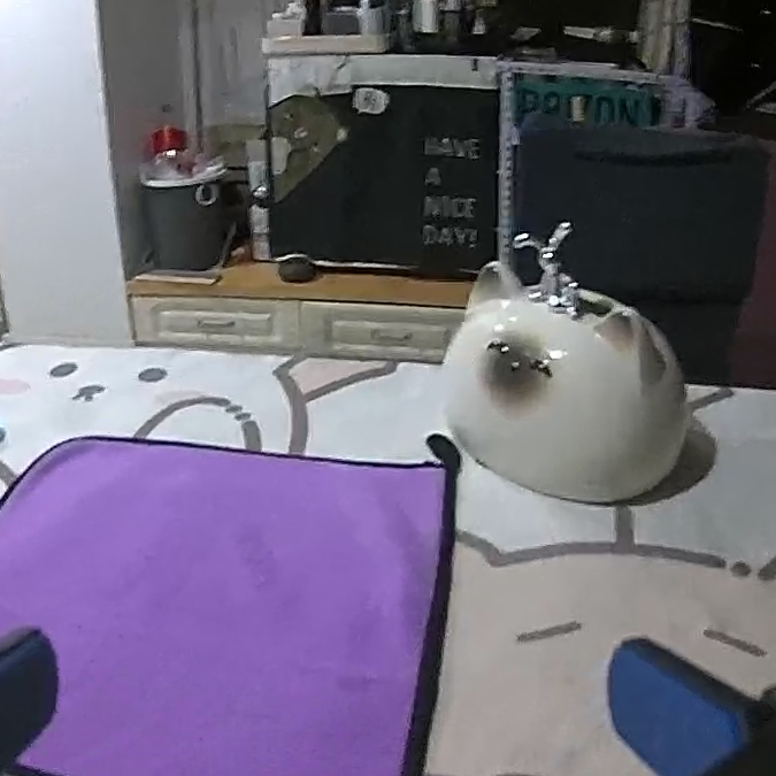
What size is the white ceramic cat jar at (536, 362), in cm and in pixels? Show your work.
Physical size ≈ 17.9 cm
Edge pixels: (474, 289), (647, 490)
Apparent size = √((647 − 474)² + (490 − 289)²) = 265 px
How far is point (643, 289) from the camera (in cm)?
123.1
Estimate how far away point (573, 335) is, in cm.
51.1
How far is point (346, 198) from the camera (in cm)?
221.2
